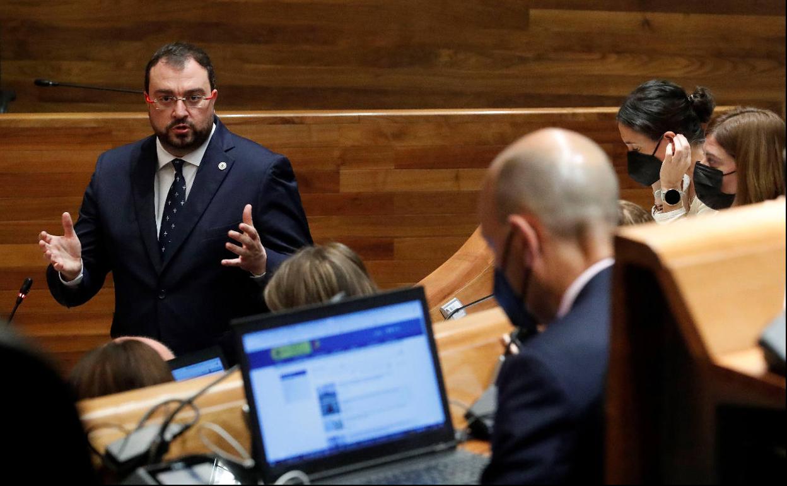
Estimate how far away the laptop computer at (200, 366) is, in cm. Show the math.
Edge pixels: (171, 372), (224, 357)
True span parallel to the image plane ≈ 12.1 cm
Span in the image = √((224 − 171)² + (372 − 357)²) = 55 px
Focal length ≈ 3850 px
Distance from the camera = focal length × true span / span in the image = 3850 × 12.1 / 55 = 847.0 cm
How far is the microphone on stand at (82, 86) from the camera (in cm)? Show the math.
Edge pixels: (33, 82), (142, 91)
True span parallel to the image plane ≈ 28.1 cm
Span in the image = √((142 − 33)² + (91 − 82)²) = 109 px
Distance from the camera = focal length × true span / span in the image = 3850 × 28.1 / 109 = 992.5 cm
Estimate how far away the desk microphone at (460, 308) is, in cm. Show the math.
Edge pixels: (440, 314), (493, 295)
True span parallel to the image plane ≈ 12.8 cm
Span in the image = √((493 − 440)² + (314 − 295)²) = 56 px
Distance from the camera = focal length × true span / span in the image = 3850 × 12.8 / 56 = 880.0 cm
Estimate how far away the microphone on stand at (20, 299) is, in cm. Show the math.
Edge pixels: (30, 277), (7, 323)
True span parallel to the image plane ≈ 11.8 cm
Span in the image = √((30 − 7)² + (323 − 277)²) = 51 px
Distance from the camera = focal length × true span / span in the image = 3850 × 11.8 / 51 = 890.8 cm
